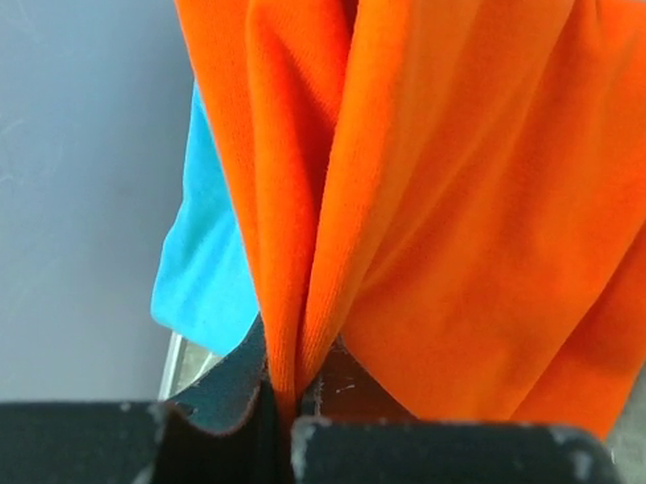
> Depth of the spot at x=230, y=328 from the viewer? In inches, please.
Maybe 11.6 in.
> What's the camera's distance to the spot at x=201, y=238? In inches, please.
Estimated at 12.2 in.
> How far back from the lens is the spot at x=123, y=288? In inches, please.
14.1 in or so.
